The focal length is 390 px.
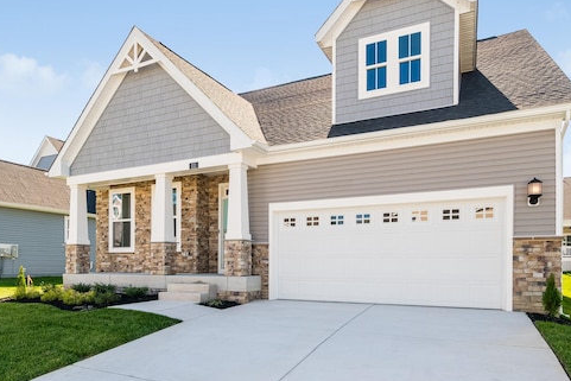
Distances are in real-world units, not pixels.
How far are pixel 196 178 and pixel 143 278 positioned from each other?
10.2ft

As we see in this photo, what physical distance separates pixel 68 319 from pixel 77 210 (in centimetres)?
570

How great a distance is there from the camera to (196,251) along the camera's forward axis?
11.0 metres

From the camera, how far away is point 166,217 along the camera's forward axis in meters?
10.6

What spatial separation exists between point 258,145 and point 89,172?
5.70 meters

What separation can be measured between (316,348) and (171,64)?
8242 mm

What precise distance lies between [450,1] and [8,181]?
19.8 meters

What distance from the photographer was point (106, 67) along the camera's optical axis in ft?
37.1

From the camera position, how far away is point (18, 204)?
17529 millimetres

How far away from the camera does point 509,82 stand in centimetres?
902

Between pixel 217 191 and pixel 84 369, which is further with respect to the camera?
pixel 217 191

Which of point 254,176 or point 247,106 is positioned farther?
point 247,106

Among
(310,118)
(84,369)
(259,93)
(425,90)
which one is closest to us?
(84,369)

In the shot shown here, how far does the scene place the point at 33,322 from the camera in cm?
697

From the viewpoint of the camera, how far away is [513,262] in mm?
7802

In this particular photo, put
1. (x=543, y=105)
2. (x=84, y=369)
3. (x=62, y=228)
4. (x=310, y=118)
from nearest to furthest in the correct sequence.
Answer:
(x=84, y=369), (x=543, y=105), (x=310, y=118), (x=62, y=228)

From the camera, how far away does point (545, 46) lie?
33.4 feet

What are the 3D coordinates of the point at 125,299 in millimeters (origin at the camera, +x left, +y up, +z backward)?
(3975, -2701, -9575)

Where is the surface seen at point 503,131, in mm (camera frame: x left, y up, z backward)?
(-4324, 1180, -8010)

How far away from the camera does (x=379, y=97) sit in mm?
9706

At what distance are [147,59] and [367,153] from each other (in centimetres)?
672

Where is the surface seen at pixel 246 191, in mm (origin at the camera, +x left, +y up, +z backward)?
(1007, -30, -9935)
